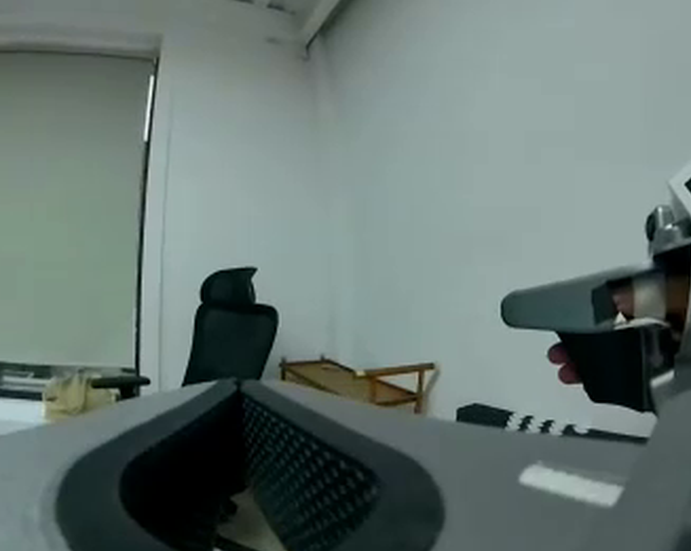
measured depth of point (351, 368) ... 5.5 ft
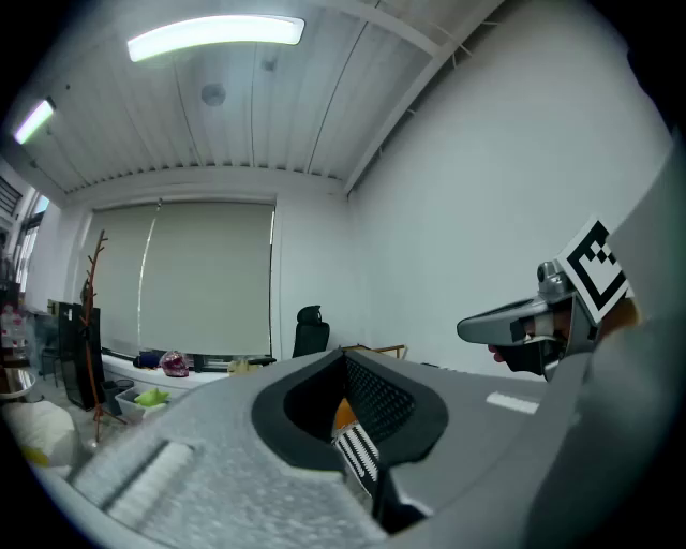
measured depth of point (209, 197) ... 5.3 ft
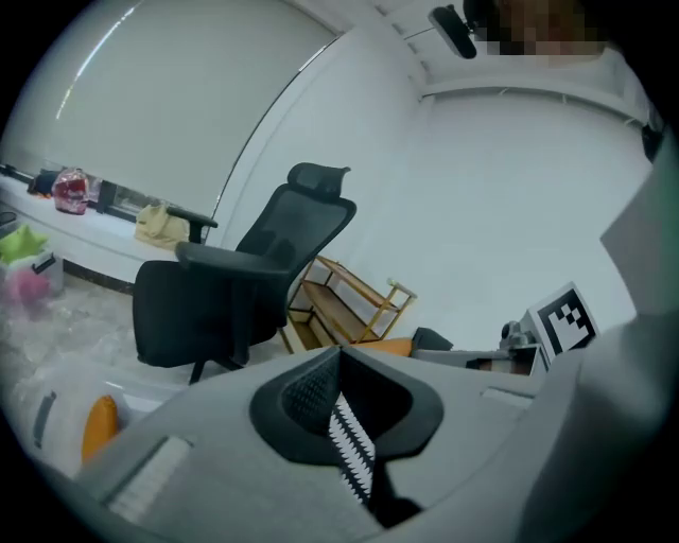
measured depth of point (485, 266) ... 2.4 ft
